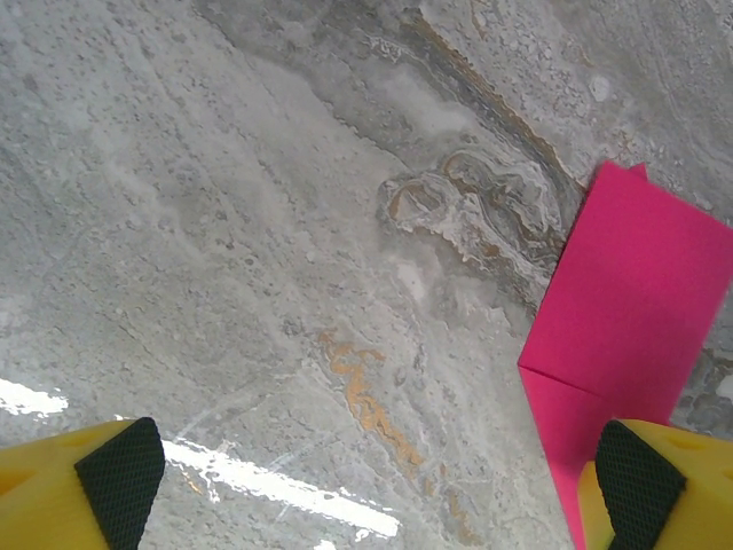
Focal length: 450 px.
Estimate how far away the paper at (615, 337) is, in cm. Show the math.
Real size ≈ 14.5 cm
Edge pixels: (554, 480), (676, 198)
Size in pixels = √((676 - 554)² + (480 - 198)²) = 307 px
Distance from the camera = focal length × real size / size in pixels = 450 × 14.5 / 307 = 21.3 cm
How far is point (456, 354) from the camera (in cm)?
18.3
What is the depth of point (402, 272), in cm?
17.1
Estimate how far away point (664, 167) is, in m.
0.206
